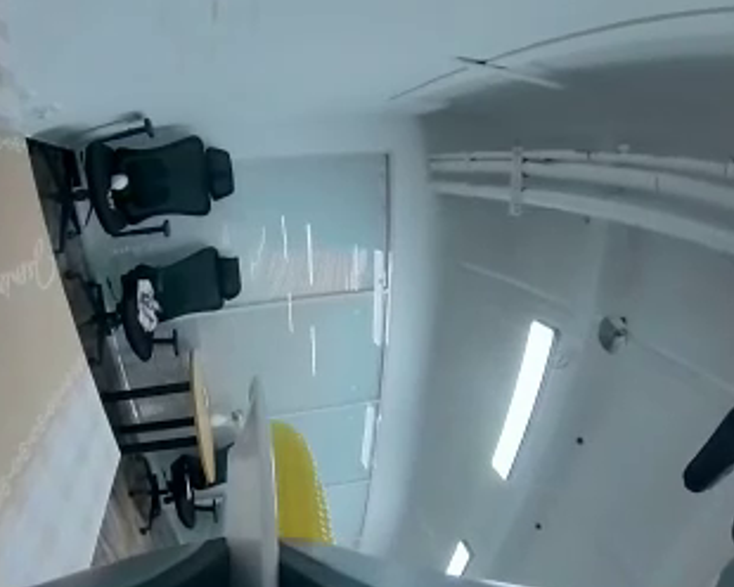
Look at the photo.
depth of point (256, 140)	2.4 m
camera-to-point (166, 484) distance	2.6 m
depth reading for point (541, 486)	3.1 m
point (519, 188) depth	2.2 m
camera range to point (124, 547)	1.7 m
